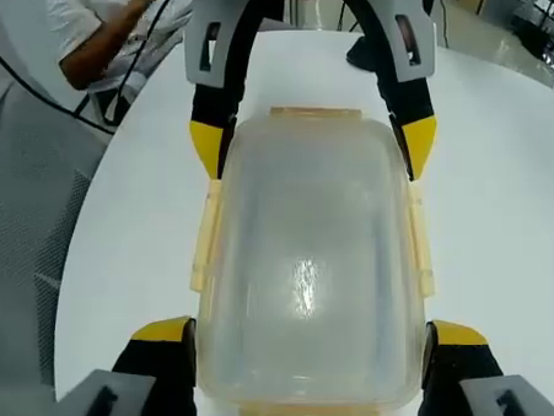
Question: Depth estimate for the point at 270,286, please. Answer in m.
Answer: ~0.161 meters

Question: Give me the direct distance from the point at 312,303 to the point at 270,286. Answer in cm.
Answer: ~2.9 centimeters

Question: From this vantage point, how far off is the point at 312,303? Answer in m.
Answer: ~0.155 meters

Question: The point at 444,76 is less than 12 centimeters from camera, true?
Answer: no

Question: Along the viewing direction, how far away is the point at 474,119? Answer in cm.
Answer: ~25.3 centimeters

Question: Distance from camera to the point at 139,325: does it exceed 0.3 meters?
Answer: no

